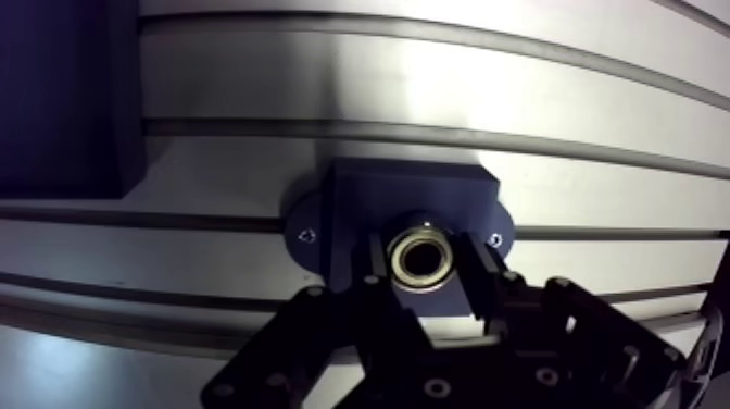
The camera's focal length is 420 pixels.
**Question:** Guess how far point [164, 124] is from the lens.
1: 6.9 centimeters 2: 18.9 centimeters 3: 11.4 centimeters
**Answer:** 2

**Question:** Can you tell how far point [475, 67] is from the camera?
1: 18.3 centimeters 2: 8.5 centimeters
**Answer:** 1

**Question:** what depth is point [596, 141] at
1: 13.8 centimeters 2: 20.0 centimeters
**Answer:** 2

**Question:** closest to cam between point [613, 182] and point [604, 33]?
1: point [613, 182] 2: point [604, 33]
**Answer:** 2

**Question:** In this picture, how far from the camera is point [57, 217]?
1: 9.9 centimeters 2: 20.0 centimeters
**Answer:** 2

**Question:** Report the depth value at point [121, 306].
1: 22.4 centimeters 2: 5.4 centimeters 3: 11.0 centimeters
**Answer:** 1

